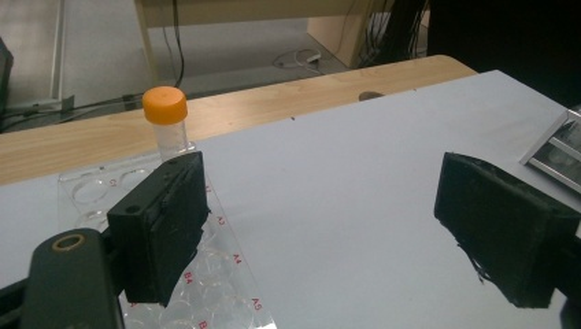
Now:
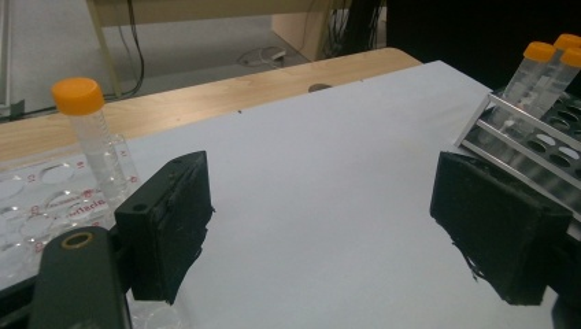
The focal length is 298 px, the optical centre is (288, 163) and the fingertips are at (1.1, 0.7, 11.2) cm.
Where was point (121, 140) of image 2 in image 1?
[192, 146]
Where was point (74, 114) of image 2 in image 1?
[161, 123]
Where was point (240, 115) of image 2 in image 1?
[293, 122]
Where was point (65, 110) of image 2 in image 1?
[153, 120]
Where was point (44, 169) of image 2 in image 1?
[123, 174]
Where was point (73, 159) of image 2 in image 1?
[149, 165]
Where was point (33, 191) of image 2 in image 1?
[113, 195]
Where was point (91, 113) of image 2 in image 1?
[176, 122]
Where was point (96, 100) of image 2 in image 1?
[182, 110]
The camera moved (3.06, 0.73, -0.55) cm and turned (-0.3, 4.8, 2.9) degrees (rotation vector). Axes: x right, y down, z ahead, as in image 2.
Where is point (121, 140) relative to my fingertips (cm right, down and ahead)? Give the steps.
Same point in image 1: (192, 146)
Lens distortion: small
With the camera's turn undone = (192, 146) rotated by (0.3, -4.8, -2.9) degrees = (163, 150)
Shift in x = 163 - 121 = 42 px
Pixels from centre = 163 - 288 = -125 px
Depth = (focal length * move right - pixels from centre * move ahead) / shift = (298 * 3.06 - (-125) * (-0.55)) / 42 = (911.88 - 68.75) / 42 = 843.13 / 42 = 20.1 cm
Right of the camera = (x - centre x) * depth / focal length = (121 - 288) * 20.1 / 298 = -11.3 cm
Down from the camera = (y - centre y) * depth / focal length = (140 - 163) * 20.1 / 298 = -1.6 cm
Offset = (right, down, depth) - fingertips = (-11.3, -1.6, 20.1) - (1.1, 0.7, 11.2) = (-12.4, -2.3, 8.9) cm
Between the fingers? no
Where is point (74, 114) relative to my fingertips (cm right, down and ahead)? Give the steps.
Same point in image 1: (161, 123)
Lens distortion: small
With the camera's turn undone = (161, 123) rotated by (0.3, -4.8, -2.9) degrees = (128, 127)
Shift in x = 128 - 74 = 54 px
Pixels from centre = 128 - 288 = -160 px
Depth = (focal length * move right - pixels from centre * move ahead) / shift = (298 * 3.06 - (-160) * (-0.55)) / 54 = (911.88 - 88) / 54 = 823.88 / 54 = 15.3 cm
Right of the camera = (x - centre x) * depth / focal length = (74 - 288) * 15.3 / 298 = -11.0 cm
Down from the camera = (y - centre y) * depth / focal length = (114 - 163) * 15.3 / 298 = -2.5 cm
Offset = (right, down, depth) - fingertips = (-11.0, -2.5, 15.3) - (1.1, 0.7, 11.2) = (-12.1, -3.2, 4.1) cm
Between the fingers? no
